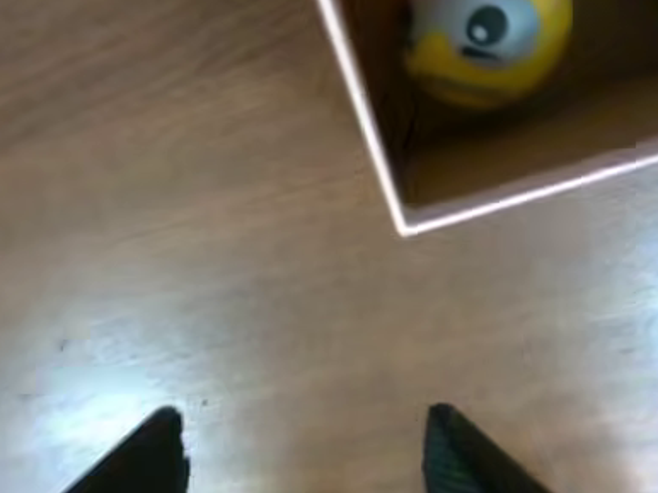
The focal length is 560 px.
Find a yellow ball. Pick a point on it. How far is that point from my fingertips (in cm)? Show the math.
Where the fingertips would meet: at (306, 434), depth ≈ 9.5 cm
Yellow ball: at (491, 5), depth ≈ 17.1 cm
Ahead = object depth - fingertip depth = 17.1 - 9.5 = 7.6 cm
Right of the fingertips ≈ 5.7 cm
Down from the fingertips ≈ -10.6 cm
Total distance = √(ahead² + right² + down²) = √(7.6² + 5.7² + (-10.6)²) = 14.2 cm
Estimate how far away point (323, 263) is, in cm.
27.3
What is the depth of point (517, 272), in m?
0.265
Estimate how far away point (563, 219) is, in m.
0.253
